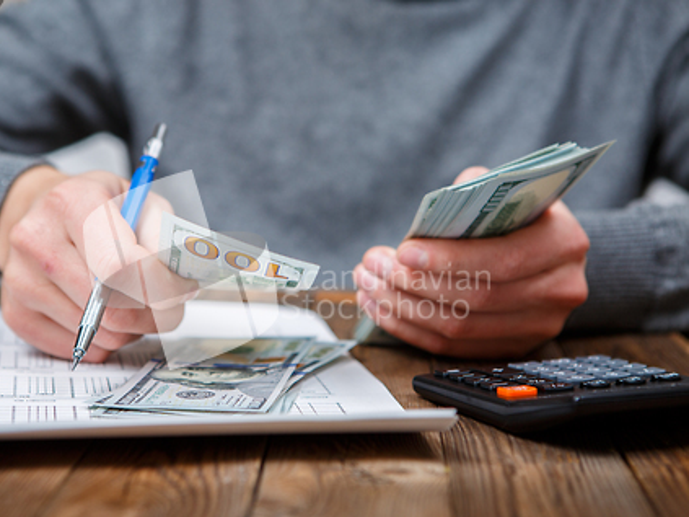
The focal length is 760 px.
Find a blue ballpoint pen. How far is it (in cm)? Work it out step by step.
Pixel: (131, 217)
Endpoints: (72, 367), (163, 126)
Size in the image = sqrt((163 - 72)**2 + (367 - 126)**2) = 258 px
True size ~ 12.8 cm
Distance = focal length * true size / size in the image = 760 * 12.8 / 258 = 37.7 cm
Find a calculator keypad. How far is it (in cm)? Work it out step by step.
Pixel: (559, 377)
Endpoints: (435, 374), (676, 374)
Size in the image = 676 - 435 = 241 px
True size ~ 11.4 cm
Distance = focal length * true size / size in the image = 760 * 11.4 / 241 = 36.0 cm
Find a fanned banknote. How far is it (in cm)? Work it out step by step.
Pixel: (495, 204)
Endpoints: (355, 328), (613, 142)
Size in the image = sqrt((613 - 355)**2 + (328 - 142)**2) = 318 px
True size ~ 15.9 cm
Distance = focal length * true size / size in the image = 760 * 15.9 / 318 = 38.0 cm
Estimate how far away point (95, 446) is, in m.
0.305
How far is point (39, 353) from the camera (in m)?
0.418
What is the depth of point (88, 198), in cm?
38.1
